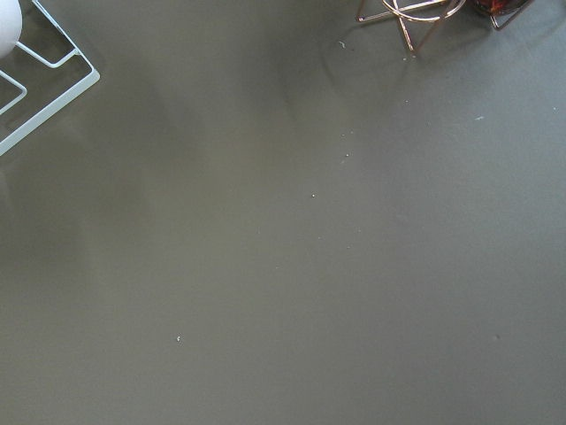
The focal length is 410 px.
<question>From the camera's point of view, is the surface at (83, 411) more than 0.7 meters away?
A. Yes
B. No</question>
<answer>B</answer>
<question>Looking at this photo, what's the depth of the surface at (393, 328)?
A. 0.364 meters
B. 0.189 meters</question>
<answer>A</answer>
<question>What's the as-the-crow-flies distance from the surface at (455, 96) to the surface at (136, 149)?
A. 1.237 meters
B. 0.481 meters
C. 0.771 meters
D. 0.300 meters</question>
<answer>D</answer>
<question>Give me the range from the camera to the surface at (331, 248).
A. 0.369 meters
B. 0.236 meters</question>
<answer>A</answer>
